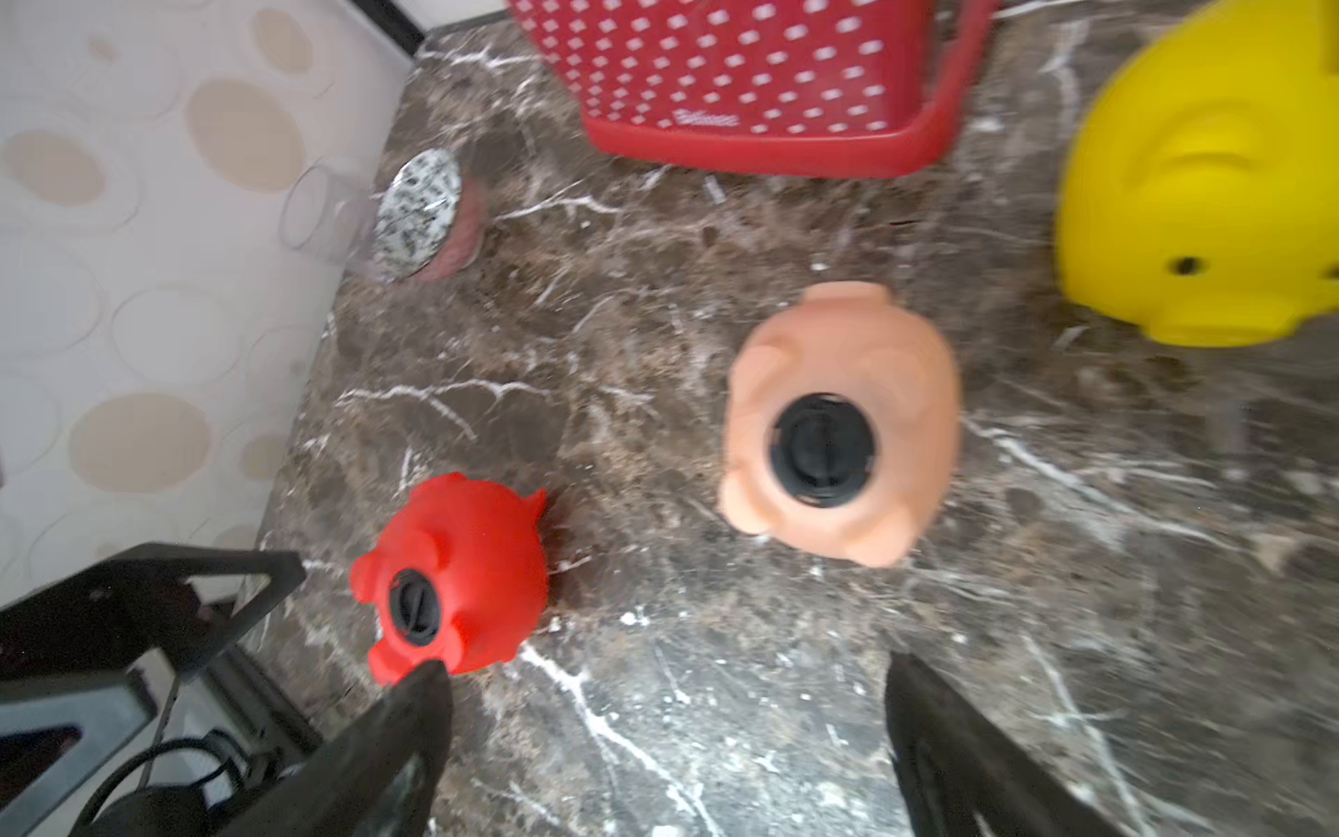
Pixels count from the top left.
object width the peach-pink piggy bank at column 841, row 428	94 millimetres
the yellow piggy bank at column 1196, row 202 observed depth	156 millimetres
